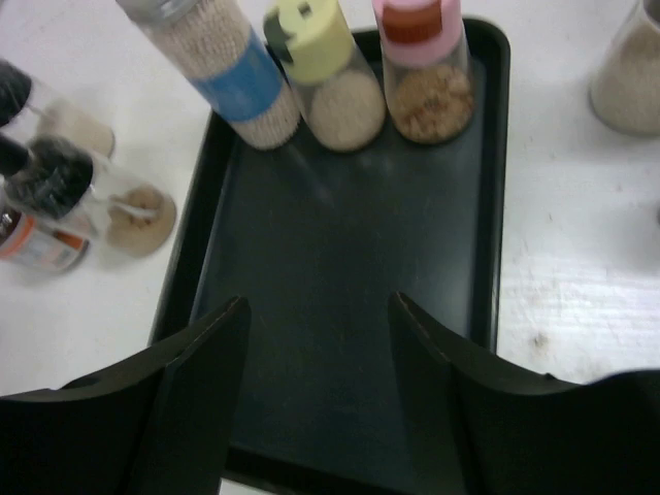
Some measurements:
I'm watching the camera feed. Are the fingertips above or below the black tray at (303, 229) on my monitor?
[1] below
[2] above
[1]
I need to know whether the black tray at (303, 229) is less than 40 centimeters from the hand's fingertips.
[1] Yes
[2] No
[1]
